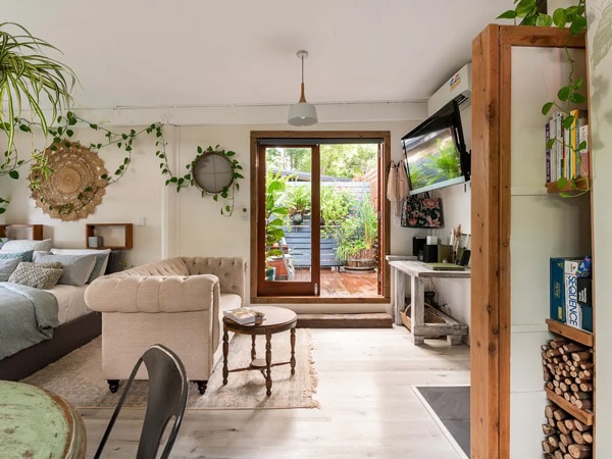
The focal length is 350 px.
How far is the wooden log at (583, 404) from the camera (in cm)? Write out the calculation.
Edge pixels: (573, 402), (592, 407)
Actual span ≈ 6.9 cm
Apparent span = √((592 - 573)² + (407 - 402)²) = 20 px
Distance = focal length · actual span / apparent span = 350 · 6.9 / 20 = 120.8 cm
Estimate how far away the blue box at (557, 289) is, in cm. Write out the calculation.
Edge pixels: (557, 257), (557, 320)
Actual span ≈ 25.2 cm
Apparent span = 320 - 257 = 63 px
Distance = focal length · actual span / apparent span = 350 · 25.2 / 63 = 140.0 cm
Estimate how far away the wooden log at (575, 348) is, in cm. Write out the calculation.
Edge pixels: (560, 351), (587, 347)
Actual span ≈ 10.5 cm
Apparent span = √((587 - 560)² + (351 - 347)²) = 27 px
Distance = focal length · actual span / apparent span = 350 · 10.5 / 27 = 136.1 cm
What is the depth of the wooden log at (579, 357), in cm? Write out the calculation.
Edge pixels: (569, 357), (592, 356)
Actual span ≈ 8.2 cm
Apparent span = √((592 - 569)² + (357 - 356)²) = 23 px
Distance = focal length · actual span / apparent span = 350 · 8.2 / 23 = 124.8 cm
